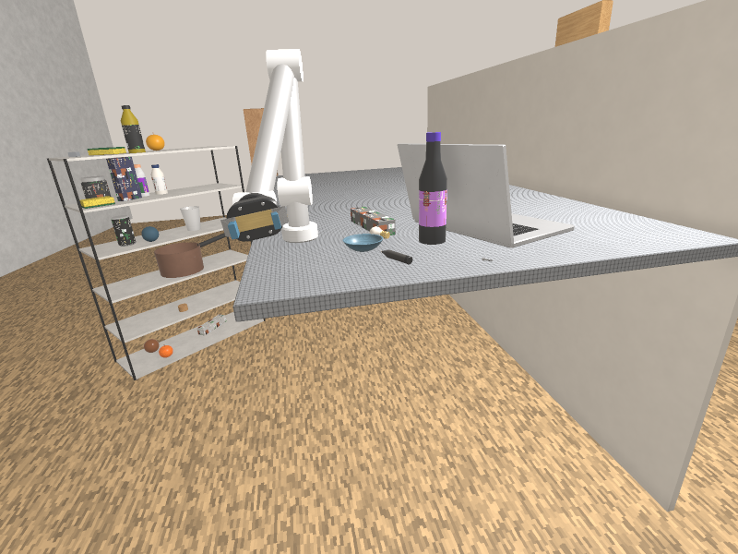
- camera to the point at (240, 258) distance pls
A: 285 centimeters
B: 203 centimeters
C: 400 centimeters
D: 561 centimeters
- B
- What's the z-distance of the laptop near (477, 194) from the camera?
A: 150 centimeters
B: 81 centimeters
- B
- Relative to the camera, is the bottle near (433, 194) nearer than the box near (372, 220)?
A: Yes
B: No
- A
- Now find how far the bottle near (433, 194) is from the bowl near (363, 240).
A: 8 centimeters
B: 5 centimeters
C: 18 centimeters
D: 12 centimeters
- C
